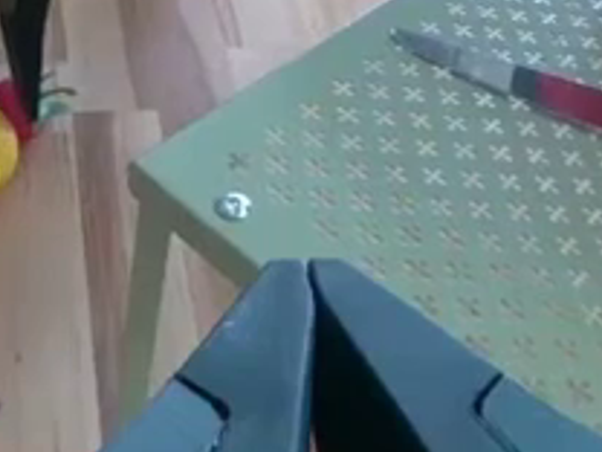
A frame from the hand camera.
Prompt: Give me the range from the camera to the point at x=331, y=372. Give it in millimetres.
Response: The depth is 88 millimetres.

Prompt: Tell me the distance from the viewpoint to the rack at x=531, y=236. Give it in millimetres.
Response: About 263 millimetres.

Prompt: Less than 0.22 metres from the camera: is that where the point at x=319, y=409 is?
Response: yes

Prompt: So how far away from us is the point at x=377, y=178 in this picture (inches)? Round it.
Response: 10 inches from the camera.

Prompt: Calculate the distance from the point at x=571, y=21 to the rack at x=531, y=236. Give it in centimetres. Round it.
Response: Roughly 11 centimetres in a straight line.

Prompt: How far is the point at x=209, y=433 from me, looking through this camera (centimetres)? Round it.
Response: The depth is 7 centimetres.

